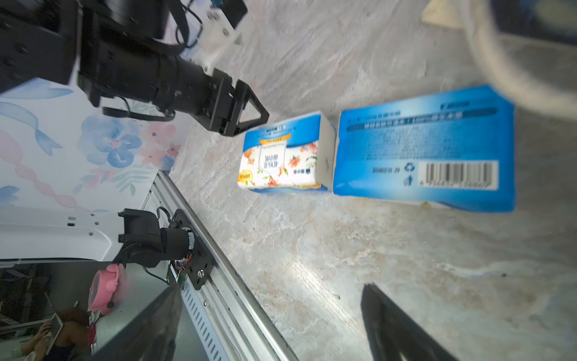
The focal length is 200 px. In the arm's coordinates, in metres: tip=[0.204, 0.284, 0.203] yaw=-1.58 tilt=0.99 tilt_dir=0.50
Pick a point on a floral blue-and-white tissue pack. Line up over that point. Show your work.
Floral blue-and-white tissue pack: at (427, 148)
Where the gripper would land: (372, 275)
Offset right in the picture ~ 0.077 m
Offset up in the picture ~ 0.104 m
Picture right, in the arm's axes = (cos(yaw), sin(yaw)) = (cos(-1.58), sin(-1.58)) = (-0.009, -1.000)
Picture up, in the arm's axes = (-sin(yaw), cos(yaw)) = (1.000, -0.009)
Move = offset right * picture right + offset up * picture up = 0.077 * (-0.009, -1.000) + 0.104 * (1.000, -0.009) = (0.103, -0.078) m
Goal = tip + move = (0.204, 0.284) + (0.103, -0.078) = (0.307, 0.206) m
Distance to move = sqrt(0.103**2 + (-0.078)**2) = 0.129 m
Lined up already (within 0.02 m)? 0.129 >= 0.02, so no
